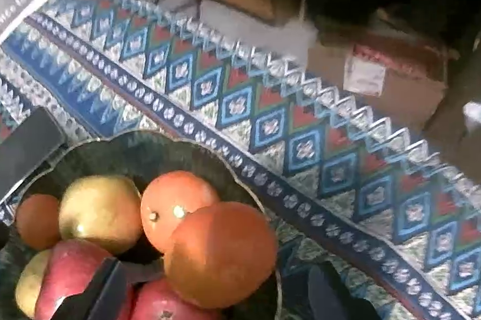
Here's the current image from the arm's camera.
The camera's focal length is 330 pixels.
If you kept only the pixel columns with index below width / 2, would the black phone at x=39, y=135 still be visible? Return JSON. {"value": "yes"}
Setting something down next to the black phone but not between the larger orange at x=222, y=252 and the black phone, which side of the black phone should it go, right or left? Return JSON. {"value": "left"}
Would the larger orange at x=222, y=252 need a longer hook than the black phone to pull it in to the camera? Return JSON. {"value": "no"}
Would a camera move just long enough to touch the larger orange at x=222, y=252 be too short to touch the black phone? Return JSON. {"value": "yes"}
